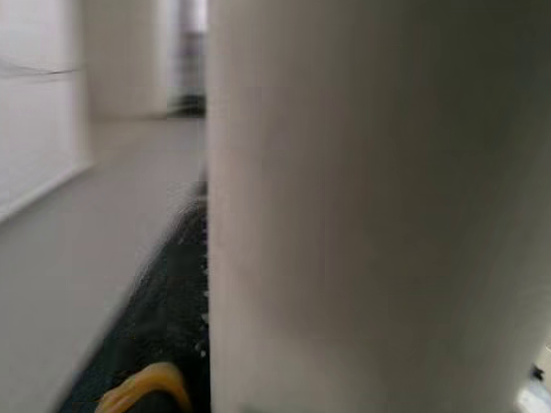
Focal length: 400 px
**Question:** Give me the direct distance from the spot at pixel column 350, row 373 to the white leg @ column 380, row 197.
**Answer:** ~3.2 cm

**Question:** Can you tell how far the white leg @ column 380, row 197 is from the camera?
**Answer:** ~5.3 cm

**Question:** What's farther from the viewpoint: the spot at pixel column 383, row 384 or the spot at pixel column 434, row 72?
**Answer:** the spot at pixel column 383, row 384

